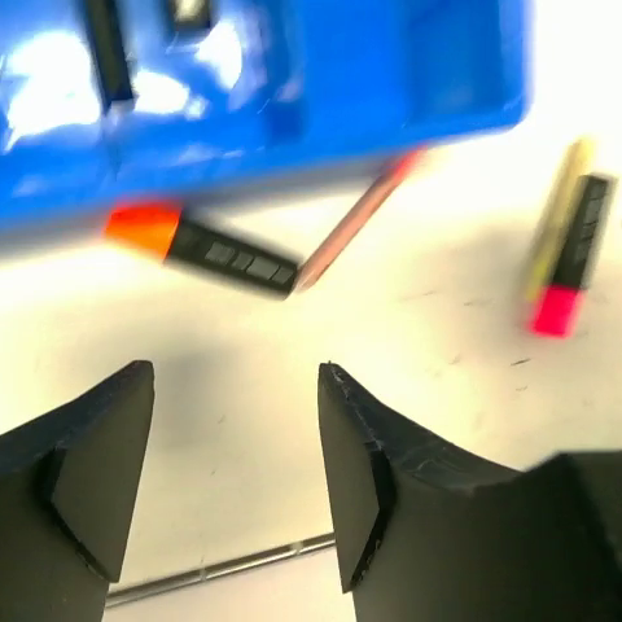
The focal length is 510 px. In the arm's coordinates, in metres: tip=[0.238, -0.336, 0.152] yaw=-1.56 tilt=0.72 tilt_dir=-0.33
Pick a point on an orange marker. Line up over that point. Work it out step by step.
Orange marker: pixel (156, 227)
Where the gripper would land: (173, 293)
Offset right in the picture ~ -0.010 m
Offset up in the picture ~ 0.037 m
Picture right, in the arm's axes = (cos(yaw), sin(yaw)) = (cos(-1.56), sin(-1.56)) = (0.011, -1.000)
Picture up, in the arm's axes = (-sin(yaw), cos(yaw)) = (1.000, 0.011)
Move = offset right * picture right + offset up * picture up = -0.010 * (0.011, -1.000) + 0.037 * (1.000, 0.011) = (0.037, 0.010) m
Goal = tip + move = (0.238, -0.336) + (0.037, 0.010) = (0.275, -0.326) m
Distance to move = sqrt(0.037**2 + 0.010**2) = 0.038 m
Already lined up (within 0.02 m)? 0.038 >= 0.02, so no
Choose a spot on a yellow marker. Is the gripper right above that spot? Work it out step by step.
Yellow marker: pixel (577, 165)
Where the gripper would land: (173, 293)
Offset right in the picture ~ 0.252 m
Offset up in the picture ~ 0.073 m
Picture right, in the arm's axes = (cos(yaw), sin(yaw)) = (cos(-1.56), sin(-1.56)) = (0.011, -1.000)
Picture up, in the arm's axes = (-sin(yaw), cos(yaw)) = (1.000, 0.011)
Move = offset right * picture right + offset up * picture up = 0.252 * (0.011, -1.000) + 0.073 * (1.000, 0.011) = (0.076, -0.251) m
Goal = tip + move = (0.238, -0.336) + (0.076, -0.251) = (0.314, -0.587) m
Distance to move = sqrt(0.076**2 + (-0.251)**2) = 0.262 m
Lined up (within 0.02 m)? 0.262 >= 0.02, so no
